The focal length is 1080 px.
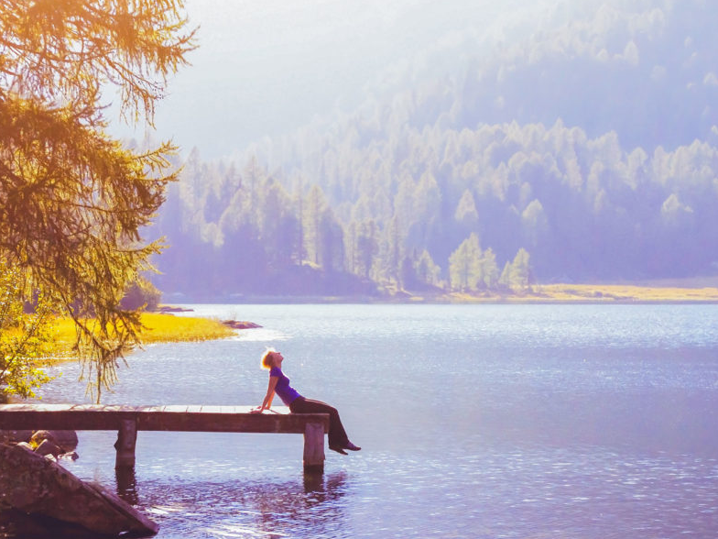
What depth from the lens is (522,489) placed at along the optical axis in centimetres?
2708

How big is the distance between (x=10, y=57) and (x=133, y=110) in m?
2.65

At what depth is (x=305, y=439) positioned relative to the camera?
1117 inches

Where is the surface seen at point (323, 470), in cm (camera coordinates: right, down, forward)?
(-94, 532, 2870)

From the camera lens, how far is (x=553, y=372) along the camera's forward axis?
63569mm

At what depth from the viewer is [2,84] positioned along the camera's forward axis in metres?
22.5

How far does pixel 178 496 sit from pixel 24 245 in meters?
7.18

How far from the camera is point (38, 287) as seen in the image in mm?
22460

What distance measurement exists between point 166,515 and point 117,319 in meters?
4.28

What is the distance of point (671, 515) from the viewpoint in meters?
24.3

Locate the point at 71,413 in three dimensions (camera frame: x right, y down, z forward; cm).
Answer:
(-707, 355, 2662)

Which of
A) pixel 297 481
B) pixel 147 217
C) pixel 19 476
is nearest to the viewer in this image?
pixel 19 476

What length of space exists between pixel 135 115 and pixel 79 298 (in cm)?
402

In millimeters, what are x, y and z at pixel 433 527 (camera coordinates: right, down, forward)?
(1553, 5367, 22582)

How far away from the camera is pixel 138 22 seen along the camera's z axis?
22.0m

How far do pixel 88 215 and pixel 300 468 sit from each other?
415 inches

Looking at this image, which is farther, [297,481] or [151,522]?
[297,481]

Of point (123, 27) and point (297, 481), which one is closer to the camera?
point (123, 27)

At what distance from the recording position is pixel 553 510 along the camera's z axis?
968 inches

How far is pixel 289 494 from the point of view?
25693 millimetres

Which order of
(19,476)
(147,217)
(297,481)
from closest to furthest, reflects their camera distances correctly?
(19,476)
(147,217)
(297,481)

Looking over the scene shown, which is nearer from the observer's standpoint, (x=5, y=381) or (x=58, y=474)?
(x=58, y=474)

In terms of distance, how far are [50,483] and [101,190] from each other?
20.0ft
